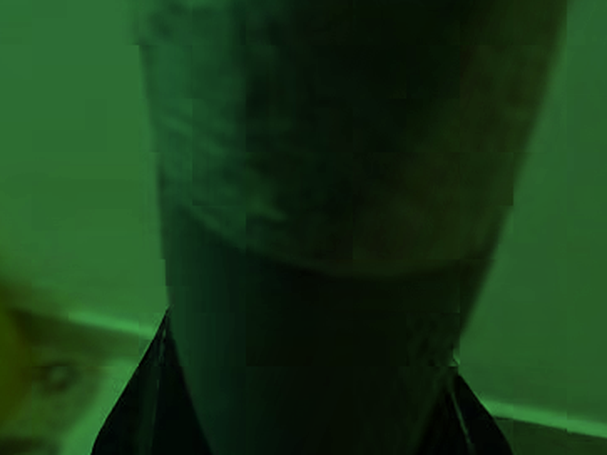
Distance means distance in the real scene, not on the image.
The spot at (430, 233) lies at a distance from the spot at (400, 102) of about 12 millimeters.
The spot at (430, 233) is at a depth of 58 millimeters.
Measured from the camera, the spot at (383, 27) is 49 millimeters away.
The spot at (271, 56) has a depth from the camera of 50 millimeters.
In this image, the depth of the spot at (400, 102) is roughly 52 millimeters.
